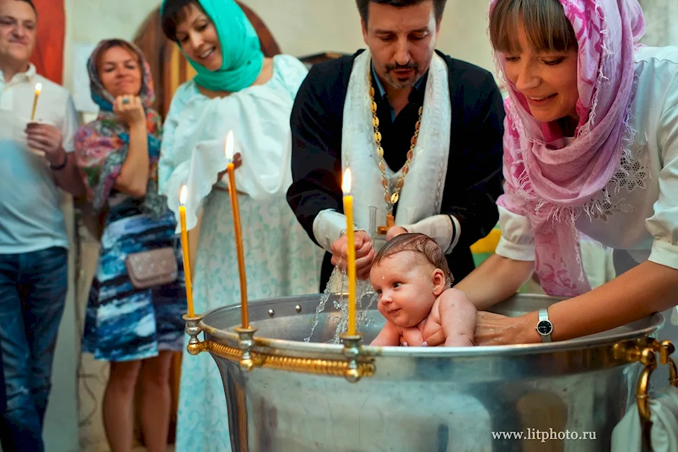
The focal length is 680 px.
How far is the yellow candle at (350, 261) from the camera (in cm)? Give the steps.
Edge pixels: (346, 169), (352, 335)
Real span ≈ 18.5 cm
Apparent span = √((352 - 346)² + (335 - 169)²) = 166 px
Depth = focal length · real span / apparent span = 680 · 18.5 / 166 = 75.8 cm
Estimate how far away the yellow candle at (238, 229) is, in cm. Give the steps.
Edge pixels: (228, 132), (245, 329)
Real span ≈ 24.1 cm
Apparent span = √((245 - 228)² + (329 - 132)²) = 198 px
Depth = focal length · real span / apparent span = 680 · 24.1 / 198 = 82.8 cm
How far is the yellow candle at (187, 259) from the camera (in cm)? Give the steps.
Edge pixels: (181, 186), (190, 317)
Real span ≈ 18.3 cm
Apparent span = √((190 - 181)² + (317 - 186)²) = 131 px
Depth = focal length · real span / apparent span = 680 · 18.3 / 131 = 95.0 cm
